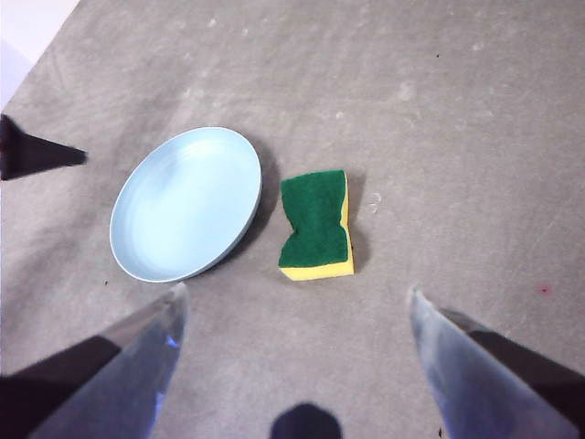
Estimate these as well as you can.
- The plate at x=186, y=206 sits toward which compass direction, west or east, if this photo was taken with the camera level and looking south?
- East.
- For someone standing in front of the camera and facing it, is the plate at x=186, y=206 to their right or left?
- Right.
